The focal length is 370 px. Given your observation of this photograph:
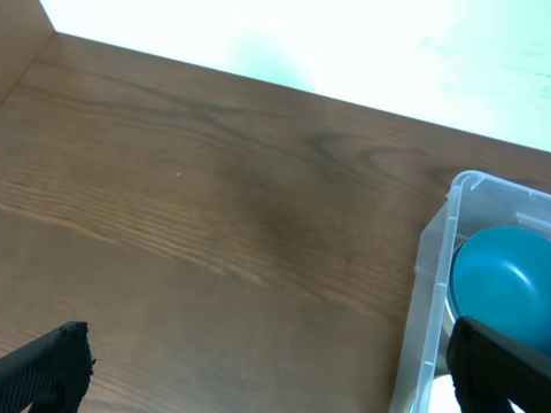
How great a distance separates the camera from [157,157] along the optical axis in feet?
1.908

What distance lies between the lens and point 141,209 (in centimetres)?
54.2

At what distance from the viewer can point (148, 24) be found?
0.617 metres

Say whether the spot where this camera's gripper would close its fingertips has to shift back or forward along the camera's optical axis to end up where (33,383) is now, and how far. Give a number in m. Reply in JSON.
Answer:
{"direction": "back", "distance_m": 0.020}

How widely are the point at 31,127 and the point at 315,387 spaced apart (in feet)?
1.901

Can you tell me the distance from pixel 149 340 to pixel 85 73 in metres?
0.473

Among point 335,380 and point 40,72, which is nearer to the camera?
point 335,380

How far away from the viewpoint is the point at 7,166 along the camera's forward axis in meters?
0.552

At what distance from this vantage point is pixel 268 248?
20.98 inches

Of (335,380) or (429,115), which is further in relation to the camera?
(429,115)

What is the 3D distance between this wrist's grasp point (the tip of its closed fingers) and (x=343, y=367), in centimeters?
42.6

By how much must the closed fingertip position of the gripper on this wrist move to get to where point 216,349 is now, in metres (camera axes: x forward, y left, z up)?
(0.374, 0.071, -0.148)

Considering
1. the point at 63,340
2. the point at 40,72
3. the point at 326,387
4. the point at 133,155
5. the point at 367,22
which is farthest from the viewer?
the point at 40,72

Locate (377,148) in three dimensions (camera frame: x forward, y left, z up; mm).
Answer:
(625, -168, 96)

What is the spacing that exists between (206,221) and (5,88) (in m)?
0.420

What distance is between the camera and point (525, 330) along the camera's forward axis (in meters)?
0.473

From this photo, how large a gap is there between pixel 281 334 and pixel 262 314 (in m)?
0.035

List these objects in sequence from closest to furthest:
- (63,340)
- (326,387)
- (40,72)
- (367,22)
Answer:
(63,340), (326,387), (367,22), (40,72)

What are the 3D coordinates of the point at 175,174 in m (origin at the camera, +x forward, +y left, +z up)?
(0.571, 0.155, 0.049)

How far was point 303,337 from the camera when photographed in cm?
48.5

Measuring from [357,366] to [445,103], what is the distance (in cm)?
43.2

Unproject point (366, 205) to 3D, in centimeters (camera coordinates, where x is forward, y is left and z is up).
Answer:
(57.7, -13.9, 0.1)

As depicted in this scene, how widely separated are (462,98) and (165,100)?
48.4cm

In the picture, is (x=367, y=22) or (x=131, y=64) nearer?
(x=367, y=22)

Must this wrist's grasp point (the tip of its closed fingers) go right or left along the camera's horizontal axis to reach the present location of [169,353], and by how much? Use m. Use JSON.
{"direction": "left", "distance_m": 0.129}

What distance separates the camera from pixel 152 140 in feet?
1.950

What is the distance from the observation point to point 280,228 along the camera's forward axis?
54.8cm
